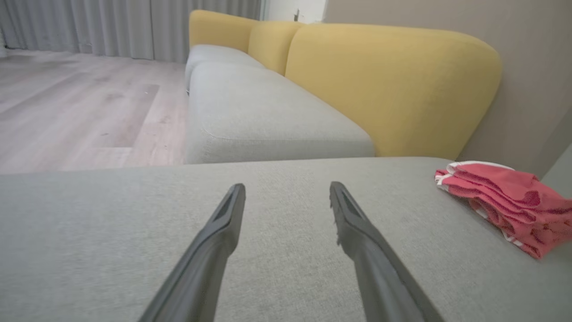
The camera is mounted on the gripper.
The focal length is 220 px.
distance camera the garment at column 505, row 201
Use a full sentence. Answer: From the lens, the garment at column 505, row 201 is about 11.5 inches away.
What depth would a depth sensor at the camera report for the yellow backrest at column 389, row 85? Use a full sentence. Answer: The estimated depth of the yellow backrest at column 389, row 85 from the camera is 28.3 inches.
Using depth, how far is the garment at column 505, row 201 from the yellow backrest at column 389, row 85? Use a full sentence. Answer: Measured in 3D, the distance from the garment at column 505, row 201 to the yellow backrest at column 389, row 85 is 21.2 inches.
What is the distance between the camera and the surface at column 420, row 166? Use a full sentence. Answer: The surface at column 420, row 166 sits 19.4 inches from the camera.
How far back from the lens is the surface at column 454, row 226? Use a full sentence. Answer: From the viewpoint of this photo, the surface at column 454, row 226 is 11.6 inches away.
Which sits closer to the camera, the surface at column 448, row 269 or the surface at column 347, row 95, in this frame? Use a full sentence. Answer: When the surface at column 448, row 269 and the surface at column 347, row 95 are compared by distance to the camera, the closer is the surface at column 448, row 269.
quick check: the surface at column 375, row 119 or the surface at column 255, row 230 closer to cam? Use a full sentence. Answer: Comparing the surface at column 375, row 119 and the surface at column 255, row 230, the smaller distance from the camera belongs to the surface at column 255, row 230.
